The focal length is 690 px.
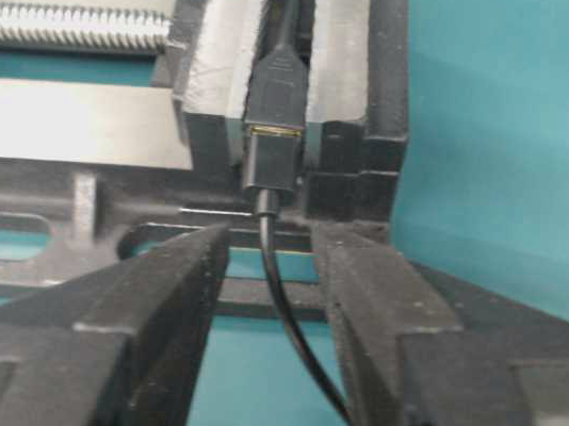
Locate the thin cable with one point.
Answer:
(287, 310)

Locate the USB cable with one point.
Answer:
[272,165]

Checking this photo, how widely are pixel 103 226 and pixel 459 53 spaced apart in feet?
0.55

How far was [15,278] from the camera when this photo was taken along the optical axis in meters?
0.21

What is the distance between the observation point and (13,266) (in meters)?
0.22

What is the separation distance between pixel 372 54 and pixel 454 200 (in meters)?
0.06

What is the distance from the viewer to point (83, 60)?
27.9 cm

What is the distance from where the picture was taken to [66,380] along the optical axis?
7.4cm

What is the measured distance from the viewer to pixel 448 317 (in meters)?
0.09

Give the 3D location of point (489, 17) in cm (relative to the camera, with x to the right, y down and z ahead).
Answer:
(9.1, -8.7, 31.2)

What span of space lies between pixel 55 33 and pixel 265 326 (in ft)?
0.40

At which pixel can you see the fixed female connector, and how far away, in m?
(275, 80), 0.205 m

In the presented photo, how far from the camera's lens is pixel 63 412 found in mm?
69

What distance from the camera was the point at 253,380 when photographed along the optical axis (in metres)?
0.20

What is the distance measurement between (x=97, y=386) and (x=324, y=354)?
14.2cm

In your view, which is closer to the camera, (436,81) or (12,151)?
(12,151)

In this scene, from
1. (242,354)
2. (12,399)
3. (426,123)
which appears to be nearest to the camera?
(12,399)

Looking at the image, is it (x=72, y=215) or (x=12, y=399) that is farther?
(x=72, y=215)

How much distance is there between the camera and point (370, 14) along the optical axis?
23.2 centimetres

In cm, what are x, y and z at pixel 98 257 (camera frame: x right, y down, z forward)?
(-5.9, 1.4, 21.7)
